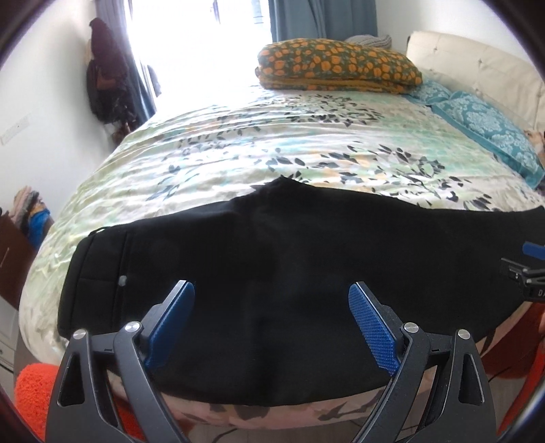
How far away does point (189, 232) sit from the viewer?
8.29 inches

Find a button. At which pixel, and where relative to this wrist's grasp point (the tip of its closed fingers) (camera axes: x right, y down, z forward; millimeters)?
(122, 280), offset (-147, 20, 37)

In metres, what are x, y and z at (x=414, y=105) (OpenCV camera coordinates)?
(0.711, -0.589, 0.727)

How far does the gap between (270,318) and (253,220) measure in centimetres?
11.2

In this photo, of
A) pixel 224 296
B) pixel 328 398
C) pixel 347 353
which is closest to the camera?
pixel 328 398

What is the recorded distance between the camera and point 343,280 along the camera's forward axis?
0.179 m

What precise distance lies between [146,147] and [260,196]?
20.13 inches

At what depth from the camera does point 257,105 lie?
2.350ft

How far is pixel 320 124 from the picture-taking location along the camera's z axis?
507 mm

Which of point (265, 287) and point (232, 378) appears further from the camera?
point (265, 287)

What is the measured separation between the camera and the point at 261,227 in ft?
0.751

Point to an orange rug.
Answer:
(34,385)

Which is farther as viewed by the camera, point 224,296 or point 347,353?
point 224,296

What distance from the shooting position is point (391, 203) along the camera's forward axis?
23.1 centimetres

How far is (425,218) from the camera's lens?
22.0 cm

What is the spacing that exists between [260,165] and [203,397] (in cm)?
34.8

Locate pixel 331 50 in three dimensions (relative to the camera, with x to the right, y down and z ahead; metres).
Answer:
(0.305, -0.865, 0.741)

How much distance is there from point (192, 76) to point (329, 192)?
3239 mm

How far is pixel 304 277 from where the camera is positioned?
0.185 meters
